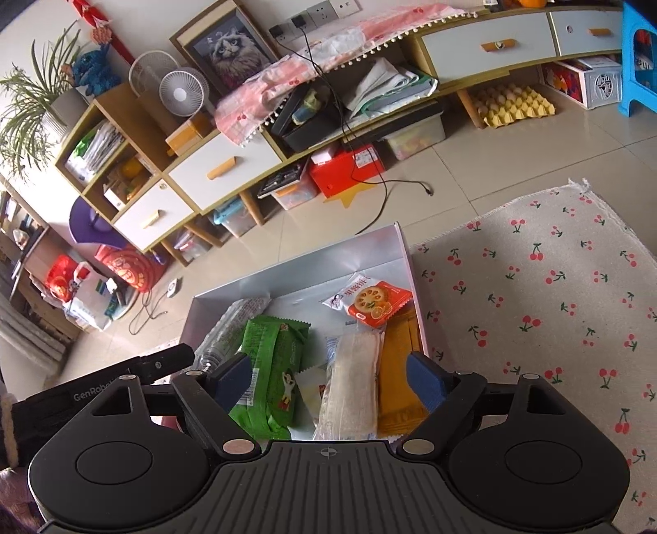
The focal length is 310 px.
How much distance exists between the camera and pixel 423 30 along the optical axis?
0.586 meters

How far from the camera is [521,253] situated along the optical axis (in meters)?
0.223

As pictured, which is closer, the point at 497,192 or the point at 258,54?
the point at 497,192

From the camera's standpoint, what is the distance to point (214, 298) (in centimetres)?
33.3

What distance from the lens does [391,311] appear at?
0.237m

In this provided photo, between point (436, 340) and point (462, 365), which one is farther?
point (436, 340)

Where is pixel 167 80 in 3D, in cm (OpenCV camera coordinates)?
(-53.7, -67.0, 74.4)

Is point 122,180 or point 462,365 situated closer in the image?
point 462,365

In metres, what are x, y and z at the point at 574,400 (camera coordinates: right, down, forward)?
(0.160, 0.076, 0.142)

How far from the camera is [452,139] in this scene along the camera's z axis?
0.885 meters

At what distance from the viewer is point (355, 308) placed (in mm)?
248

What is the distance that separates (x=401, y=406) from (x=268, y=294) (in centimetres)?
19.3

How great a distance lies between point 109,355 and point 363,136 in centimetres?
158.0

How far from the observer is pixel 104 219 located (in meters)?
1.045

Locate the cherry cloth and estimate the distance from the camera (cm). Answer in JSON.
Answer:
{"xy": [554, 287], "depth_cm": 19.1}

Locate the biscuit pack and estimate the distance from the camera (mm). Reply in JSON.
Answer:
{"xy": [371, 302], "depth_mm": 249}

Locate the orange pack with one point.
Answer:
(400,369)

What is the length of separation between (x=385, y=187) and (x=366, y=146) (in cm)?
14.4

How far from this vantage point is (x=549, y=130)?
69.7cm

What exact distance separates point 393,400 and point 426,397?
95mm
